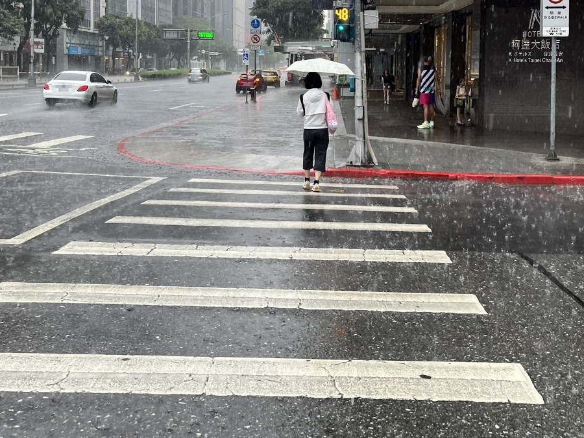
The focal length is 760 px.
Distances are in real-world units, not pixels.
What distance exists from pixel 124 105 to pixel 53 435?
100.0ft

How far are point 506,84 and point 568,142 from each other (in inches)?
127

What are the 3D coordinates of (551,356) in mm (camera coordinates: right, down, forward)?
(1599, 847, 4734)

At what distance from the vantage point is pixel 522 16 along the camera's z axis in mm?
20855

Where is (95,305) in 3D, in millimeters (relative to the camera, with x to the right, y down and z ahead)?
(-1452, 641, 5586)

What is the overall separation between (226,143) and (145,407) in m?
14.8

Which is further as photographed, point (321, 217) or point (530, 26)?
point (530, 26)

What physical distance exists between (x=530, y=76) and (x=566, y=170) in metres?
8.12

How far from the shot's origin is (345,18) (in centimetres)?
1411

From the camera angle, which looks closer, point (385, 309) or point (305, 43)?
point (385, 309)

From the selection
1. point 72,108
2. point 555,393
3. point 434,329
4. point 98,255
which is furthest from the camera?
point 72,108

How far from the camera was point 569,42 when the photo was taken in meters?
20.3

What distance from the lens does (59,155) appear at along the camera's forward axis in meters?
15.6

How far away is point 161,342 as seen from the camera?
4855 mm

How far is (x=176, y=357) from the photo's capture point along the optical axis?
4577 mm

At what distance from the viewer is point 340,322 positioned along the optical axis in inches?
210

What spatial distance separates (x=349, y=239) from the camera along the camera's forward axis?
8.12 m

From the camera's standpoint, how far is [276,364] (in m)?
4.53

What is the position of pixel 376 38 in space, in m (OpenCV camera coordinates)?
(5.36, -11.43, 48.43)

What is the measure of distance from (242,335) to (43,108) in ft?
86.9

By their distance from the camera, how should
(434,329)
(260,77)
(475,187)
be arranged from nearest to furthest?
(434,329), (475,187), (260,77)

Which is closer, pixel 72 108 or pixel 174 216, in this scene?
pixel 174 216

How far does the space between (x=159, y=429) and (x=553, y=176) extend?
10.8m
